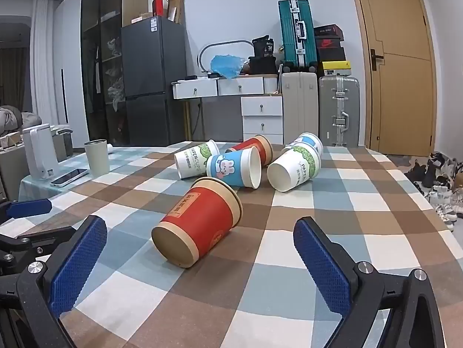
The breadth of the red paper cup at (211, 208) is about 5.5 cm.
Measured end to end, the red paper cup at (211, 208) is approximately 9.9 cm.
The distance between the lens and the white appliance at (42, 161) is 80.4 cm.
